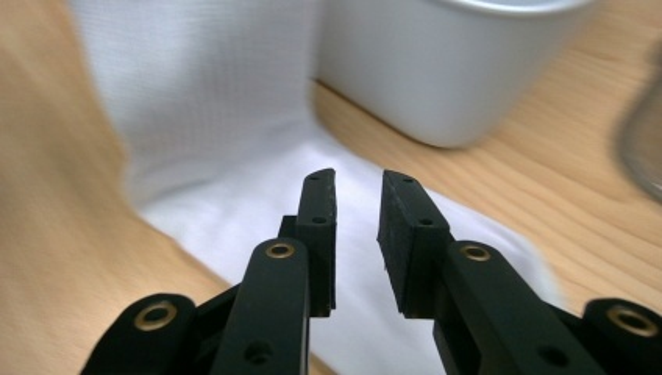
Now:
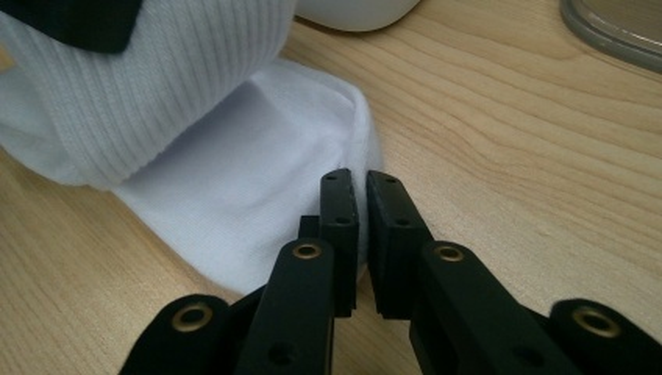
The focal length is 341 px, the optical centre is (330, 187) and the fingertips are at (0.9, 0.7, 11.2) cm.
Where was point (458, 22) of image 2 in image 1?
[526, 149]
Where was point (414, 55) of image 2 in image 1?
[487, 175]
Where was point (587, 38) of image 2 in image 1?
[643, 184]
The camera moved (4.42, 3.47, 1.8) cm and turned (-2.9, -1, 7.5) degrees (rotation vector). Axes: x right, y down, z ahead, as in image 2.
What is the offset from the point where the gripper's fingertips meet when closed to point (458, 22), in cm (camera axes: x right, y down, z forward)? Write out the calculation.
Same point in image 1: (526, 149)
Lens distortion: small
Corrected for the turn = (526, 149) rotated by (2.9, 1, -7.5) degrees = (528, 105)
Shift in y = 105 - 22 = 83 px
Pixels from centre = 105 - 187 = -82 px
Depth = (focal length × move down - pixels from centre × move ahead) / shift = (341 × 3.47 - (-82) × 1.8) / 83 = (1183.27 - (-147.6)) / 83 = 1330.87 / 83 = 16.0 cm
Right of the camera = (x - centre x) × depth / focal length = (458 - 330) × 16.0 / 341 = 6.0 cm
Down from the camera = (y - centre y) × depth / focal length = (22 - 187) × 16.0 / 341 = -7.7 cm
From the fingertips = (right, down, depth) - fingertips = (6.0, -7.7, 16.0) - (0.9, 0.7, 11.2) = (5.1, -8.4, 4.8) cm
Between the fingers? no
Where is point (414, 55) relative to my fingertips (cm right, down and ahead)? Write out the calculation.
Same point in image 1: (487, 175)
Lens distortion: small
Corrected for the turn = (487, 175) rotated by (2.9, 1, -7.5) degrees = (491, 136)
Shift in y = 136 - 55 = 81 px
Pixels from centre = 136 - 187 = -51 px
Depth = (focal length × move down - pixels from centre × move ahead) / shift = (341 × 3.47 - (-51) × 1.8) / 81 = (1183.27 - (-91.8)) / 81 = 1275.07 / 81 = 15.7 cm
Right of the camera = (x - centre x) × depth / focal length = (414 - 330) × 15.7 / 341 = 3.9 cm
Down from the camera = (y - centre y) × depth / focal length = (55 - 187) × 15.7 / 341 = -6.1 cm
From the fingertips = (right, down, depth) - fingertips = (3.9, -6.1, 15.7) - (0.9, 0.7, 11.2) = (3.0, -6.8, 4.5) cm
Between the fingers? no
